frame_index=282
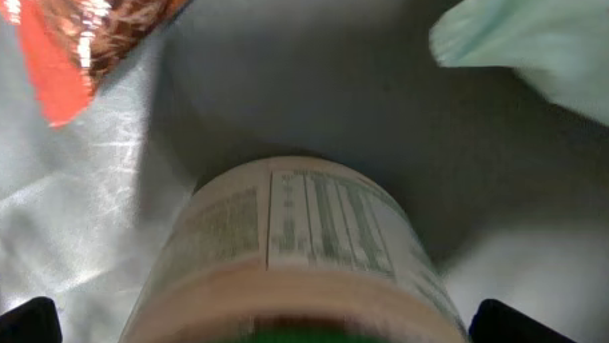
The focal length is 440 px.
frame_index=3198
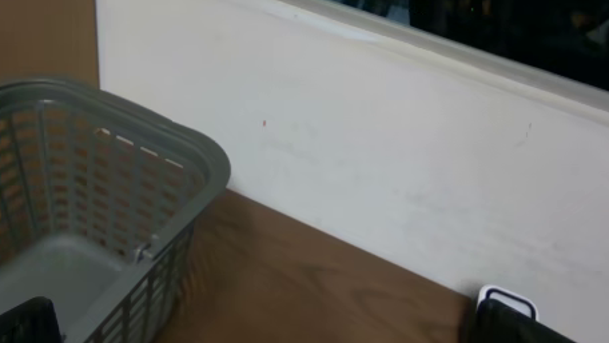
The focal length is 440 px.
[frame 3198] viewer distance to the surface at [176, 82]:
28.7 in.
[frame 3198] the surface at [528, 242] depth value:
26.7 in.
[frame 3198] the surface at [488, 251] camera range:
27.9 in.
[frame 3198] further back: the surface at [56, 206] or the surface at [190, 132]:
The surface at [56, 206].
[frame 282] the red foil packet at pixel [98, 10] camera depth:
3.1 in.
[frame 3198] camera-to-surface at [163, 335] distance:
22.3 in.
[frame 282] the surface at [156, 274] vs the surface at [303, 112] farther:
The surface at [303, 112].
